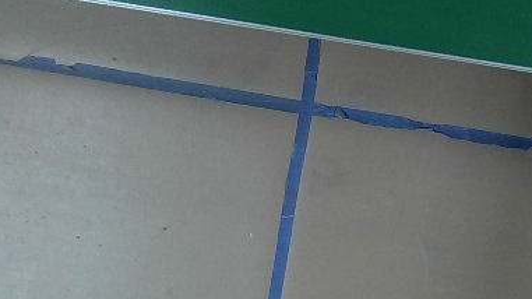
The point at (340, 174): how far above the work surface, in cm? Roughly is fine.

0

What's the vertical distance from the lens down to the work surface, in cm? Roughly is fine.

50

